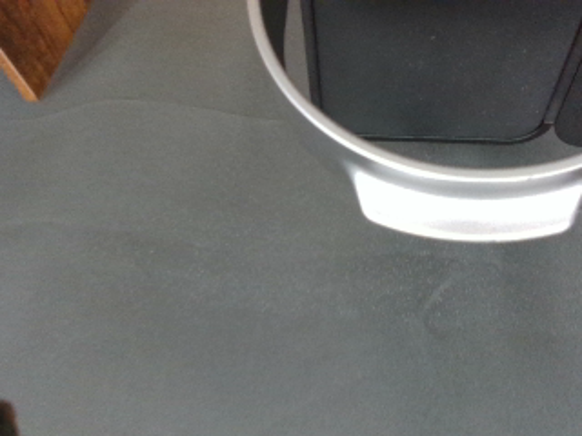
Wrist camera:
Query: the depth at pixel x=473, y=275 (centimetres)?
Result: It's about 35.0 cm away.
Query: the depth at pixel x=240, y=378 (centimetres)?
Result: It's about 33.6 cm away.
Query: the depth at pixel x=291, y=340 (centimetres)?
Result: It's about 34.4 cm away.
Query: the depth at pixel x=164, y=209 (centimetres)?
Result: It's about 40.8 cm away.
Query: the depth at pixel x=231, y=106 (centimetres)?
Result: It's about 46.6 cm away.
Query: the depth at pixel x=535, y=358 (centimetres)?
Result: It's about 32.3 cm away.
